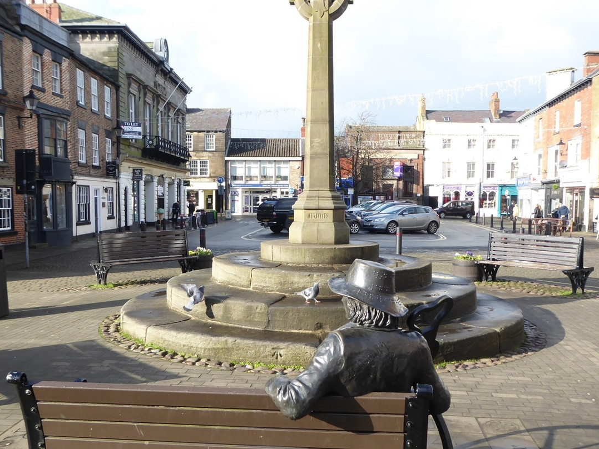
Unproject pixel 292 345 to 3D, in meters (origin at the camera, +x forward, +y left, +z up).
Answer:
(5.35, 0.08, -1.27)

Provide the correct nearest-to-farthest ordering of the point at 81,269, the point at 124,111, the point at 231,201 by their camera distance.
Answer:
the point at 81,269 → the point at 124,111 → the point at 231,201

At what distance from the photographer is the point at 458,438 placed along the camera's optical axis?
3774 mm

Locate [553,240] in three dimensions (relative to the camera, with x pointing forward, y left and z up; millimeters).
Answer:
(10331, -5136, -321)

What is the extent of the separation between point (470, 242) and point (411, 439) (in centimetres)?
1997

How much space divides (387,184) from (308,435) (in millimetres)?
57673

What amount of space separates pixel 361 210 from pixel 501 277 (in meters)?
21.4

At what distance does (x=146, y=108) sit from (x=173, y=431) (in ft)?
116

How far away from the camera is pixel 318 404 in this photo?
229cm

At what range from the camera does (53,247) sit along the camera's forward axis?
19.9 metres

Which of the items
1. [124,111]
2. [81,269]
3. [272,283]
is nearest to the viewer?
[272,283]

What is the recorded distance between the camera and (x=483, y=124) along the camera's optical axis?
2161 inches

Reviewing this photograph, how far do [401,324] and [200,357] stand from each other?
2215mm

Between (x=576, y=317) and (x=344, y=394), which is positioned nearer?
(x=344, y=394)

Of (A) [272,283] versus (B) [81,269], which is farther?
(B) [81,269]

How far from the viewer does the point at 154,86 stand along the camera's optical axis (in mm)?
36276

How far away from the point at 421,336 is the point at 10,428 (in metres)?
3.34

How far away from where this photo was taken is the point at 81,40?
94.7 feet

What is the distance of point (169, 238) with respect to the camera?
37.4 feet

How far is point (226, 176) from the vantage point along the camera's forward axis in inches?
2254

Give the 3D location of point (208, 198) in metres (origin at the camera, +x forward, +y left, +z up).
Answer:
(57.84, 10.34, 3.00)

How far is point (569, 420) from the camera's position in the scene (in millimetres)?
4118

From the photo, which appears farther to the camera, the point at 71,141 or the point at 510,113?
the point at 510,113
